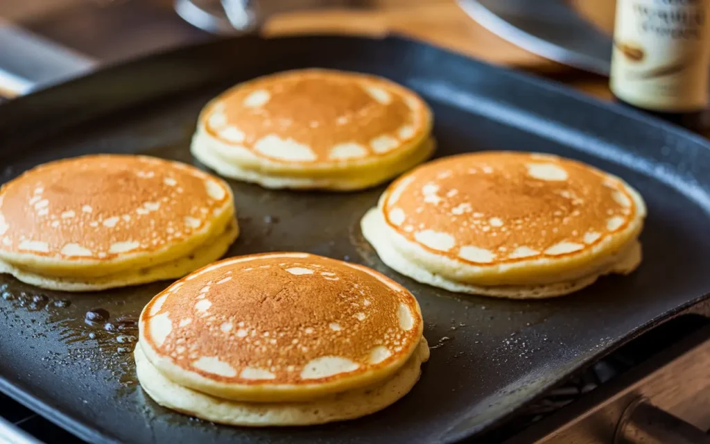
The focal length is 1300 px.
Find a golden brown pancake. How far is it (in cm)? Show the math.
Location: (507, 223)
Endpoints: (362, 223), (642, 225)
Size in pixels = √((642 − 362)² + (225 − 223)²) = 280 px
Real size ≈ 11.2 cm
Depth = focal length × real size / size in pixels = 1300 × 11.2 / 280 = 52.0 cm
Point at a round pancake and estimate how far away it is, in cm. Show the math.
Location: (274, 409)
Endpoints: (155, 401), (413, 386)
Size in pixels = √((413 − 155)² + (401 − 386)²) = 258 px
Real size ≈ 8.7 cm
Depth = focal length × real size / size in pixels = 1300 × 8.7 / 258 = 43.8 cm
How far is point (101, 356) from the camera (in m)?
0.464
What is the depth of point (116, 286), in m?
0.505
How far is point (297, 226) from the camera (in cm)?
55.2
